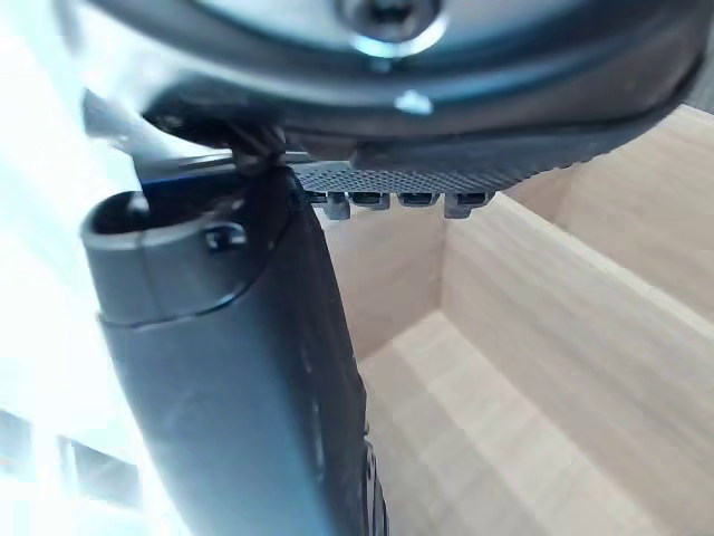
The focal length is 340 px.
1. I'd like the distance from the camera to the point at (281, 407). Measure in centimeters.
around 6.2 cm
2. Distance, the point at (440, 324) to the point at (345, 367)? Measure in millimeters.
around 414 mm
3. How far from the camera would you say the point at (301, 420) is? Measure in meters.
around 0.066 m
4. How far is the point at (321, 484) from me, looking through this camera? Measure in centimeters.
around 7.0 cm
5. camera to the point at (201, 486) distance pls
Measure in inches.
around 2.6 in
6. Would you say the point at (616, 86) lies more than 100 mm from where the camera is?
no
